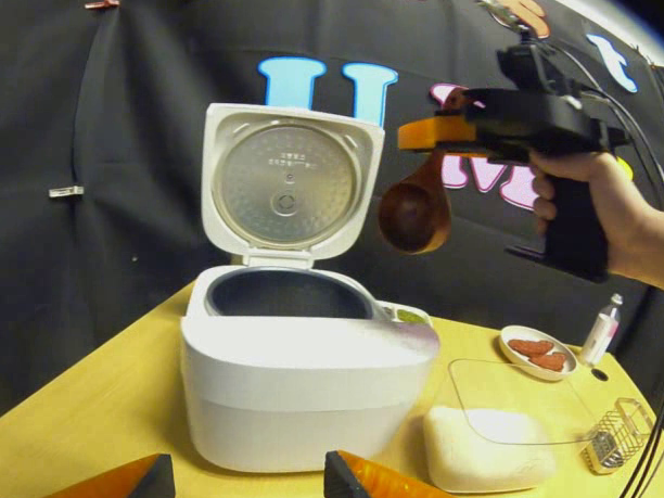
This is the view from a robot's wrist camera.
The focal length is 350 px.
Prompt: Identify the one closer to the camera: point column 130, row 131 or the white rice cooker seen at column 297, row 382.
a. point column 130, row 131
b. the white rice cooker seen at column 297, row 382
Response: b

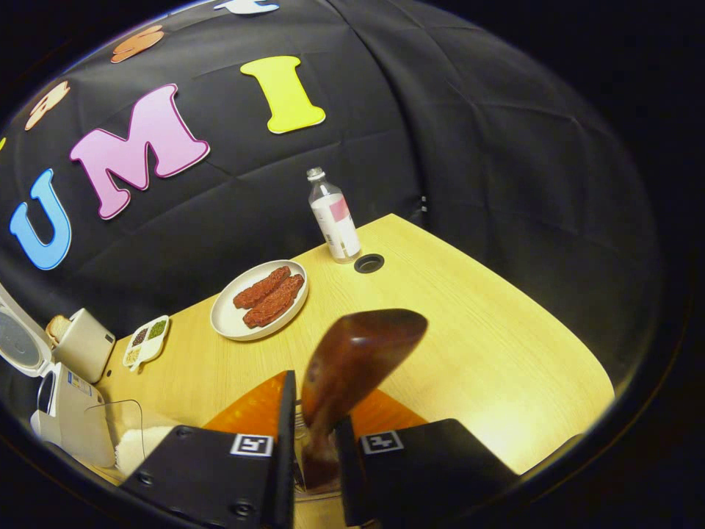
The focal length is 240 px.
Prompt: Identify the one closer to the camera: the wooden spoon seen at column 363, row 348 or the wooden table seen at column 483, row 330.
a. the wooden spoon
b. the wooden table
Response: a

